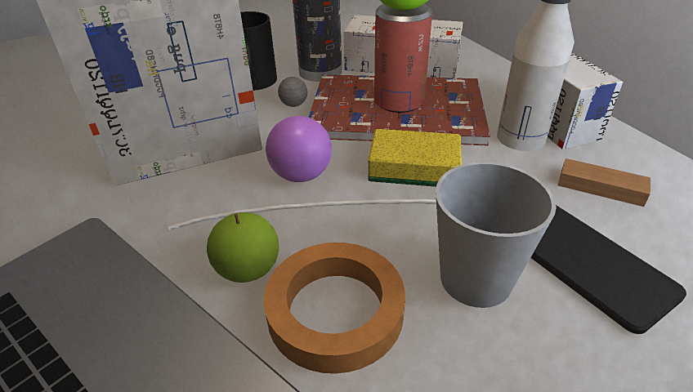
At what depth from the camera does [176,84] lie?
496mm

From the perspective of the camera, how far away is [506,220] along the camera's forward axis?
1.346ft

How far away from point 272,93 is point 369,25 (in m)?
0.18

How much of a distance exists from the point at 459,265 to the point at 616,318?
0.441ft

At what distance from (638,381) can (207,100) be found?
1.515ft

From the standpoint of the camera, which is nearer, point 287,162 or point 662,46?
point 287,162

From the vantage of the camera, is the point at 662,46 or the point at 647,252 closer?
the point at 647,252

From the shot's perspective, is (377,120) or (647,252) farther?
(377,120)

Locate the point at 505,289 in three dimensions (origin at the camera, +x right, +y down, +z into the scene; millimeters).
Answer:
(126, 74, 384)

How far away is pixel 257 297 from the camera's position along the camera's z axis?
41.2 centimetres

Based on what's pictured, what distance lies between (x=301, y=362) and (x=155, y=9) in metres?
0.34

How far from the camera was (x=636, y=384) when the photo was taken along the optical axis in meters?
0.34

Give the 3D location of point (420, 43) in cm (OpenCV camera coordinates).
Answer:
(8.6, -17.7, 56.2)

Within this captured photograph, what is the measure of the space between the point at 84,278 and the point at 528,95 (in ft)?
1.55

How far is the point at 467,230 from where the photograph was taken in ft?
1.11

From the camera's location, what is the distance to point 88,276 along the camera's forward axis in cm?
41.9

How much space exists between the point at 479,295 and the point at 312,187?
219 millimetres

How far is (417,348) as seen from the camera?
1.218 feet

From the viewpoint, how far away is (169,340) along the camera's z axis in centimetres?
36.8

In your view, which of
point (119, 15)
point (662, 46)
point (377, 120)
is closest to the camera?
point (119, 15)

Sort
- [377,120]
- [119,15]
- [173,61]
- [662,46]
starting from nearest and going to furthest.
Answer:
[119,15], [173,61], [377,120], [662,46]

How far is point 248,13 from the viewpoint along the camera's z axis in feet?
2.28

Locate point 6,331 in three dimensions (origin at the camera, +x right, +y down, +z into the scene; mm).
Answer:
(-265, 105, 378)
